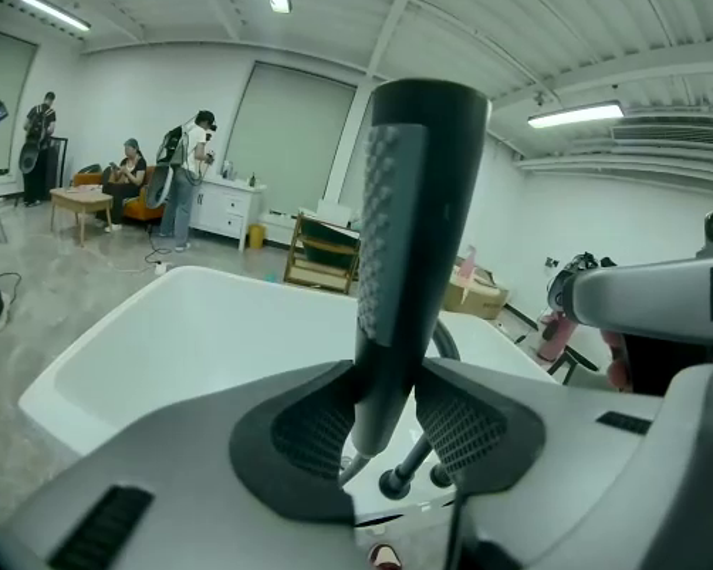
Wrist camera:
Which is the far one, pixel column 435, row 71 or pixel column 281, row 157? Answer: Pixel column 281, row 157 sits farther back.
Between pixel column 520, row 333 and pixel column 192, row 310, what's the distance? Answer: Just about 11.0ft.
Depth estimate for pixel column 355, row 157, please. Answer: 8.9ft, roughly.
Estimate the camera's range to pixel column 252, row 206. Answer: About 7.7ft from the camera.
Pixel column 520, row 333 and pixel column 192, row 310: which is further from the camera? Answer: It would be pixel column 520, row 333.
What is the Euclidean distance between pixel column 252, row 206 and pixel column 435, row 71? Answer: Close to 9.1ft.
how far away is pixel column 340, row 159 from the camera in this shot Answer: It's about 8.6ft away.
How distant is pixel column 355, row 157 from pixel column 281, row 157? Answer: That's roughly 3.4ft.
